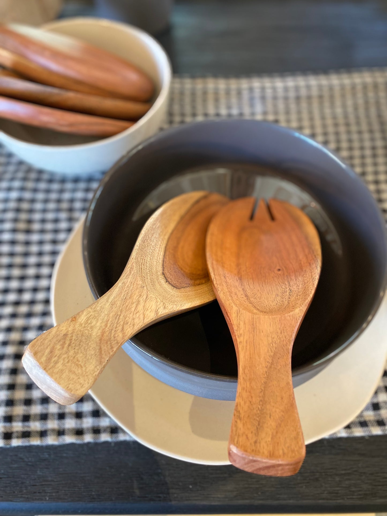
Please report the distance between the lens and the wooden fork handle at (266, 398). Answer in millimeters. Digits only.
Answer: 359
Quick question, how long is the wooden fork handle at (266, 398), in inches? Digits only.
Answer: 4.1
